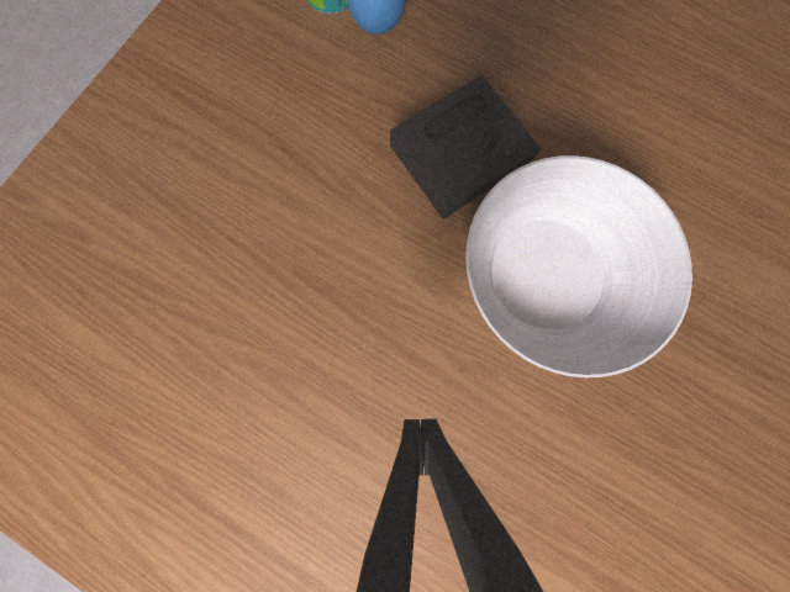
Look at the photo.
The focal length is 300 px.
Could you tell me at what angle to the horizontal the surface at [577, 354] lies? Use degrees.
approx. 53 deg
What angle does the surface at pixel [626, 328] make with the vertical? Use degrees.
approx. 37 deg
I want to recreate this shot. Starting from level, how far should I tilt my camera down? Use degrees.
approx. 82 deg
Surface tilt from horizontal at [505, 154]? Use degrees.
approx. 0 deg
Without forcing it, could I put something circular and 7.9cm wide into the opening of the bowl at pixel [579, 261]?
yes
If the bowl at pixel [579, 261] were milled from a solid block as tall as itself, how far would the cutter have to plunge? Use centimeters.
approx. 4.5cm
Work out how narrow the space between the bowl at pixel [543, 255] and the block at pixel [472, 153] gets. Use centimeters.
approx. 2.2cm
